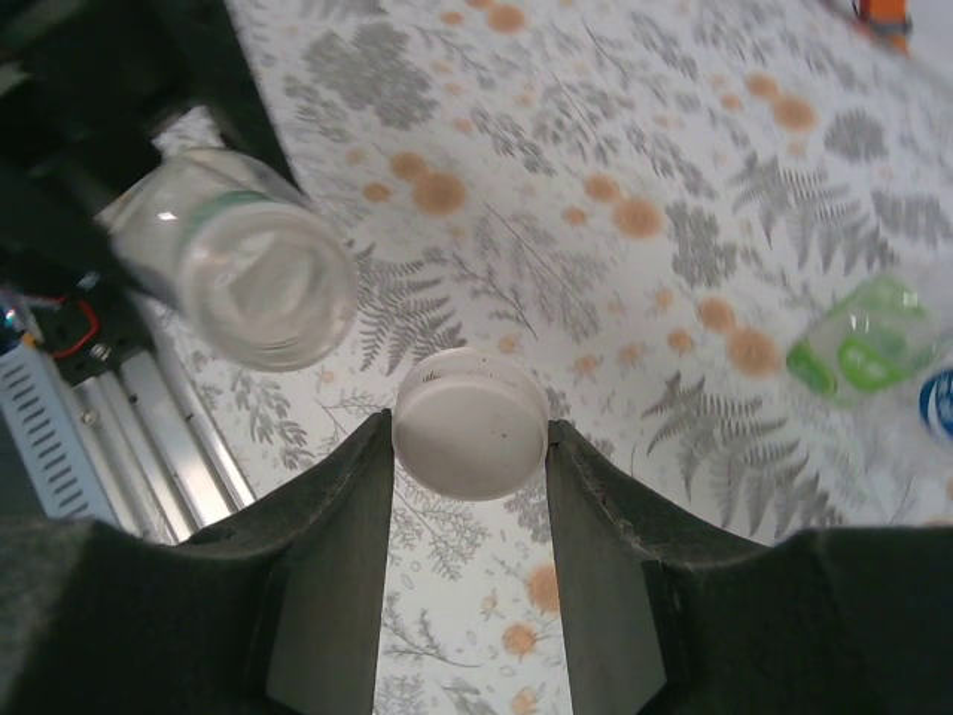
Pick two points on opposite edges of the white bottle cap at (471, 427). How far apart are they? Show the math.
Physical size ≈ 3.7 cm
Edges: (457, 498), (486, 353)
Apparent size = √((486 − 457)² + (498 − 353)²) = 148 px
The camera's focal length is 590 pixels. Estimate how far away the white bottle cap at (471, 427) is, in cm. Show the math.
Depth = focal length × physical size / apparent size = 590 × 3.7 / 148 = 14.8 cm
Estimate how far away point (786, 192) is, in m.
0.512
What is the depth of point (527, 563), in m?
0.405
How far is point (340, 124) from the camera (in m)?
0.544
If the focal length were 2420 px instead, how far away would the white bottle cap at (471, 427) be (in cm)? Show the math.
Depth = focal length × physical size / apparent size = 2420 × 3.7 / 148 = 60.5 cm
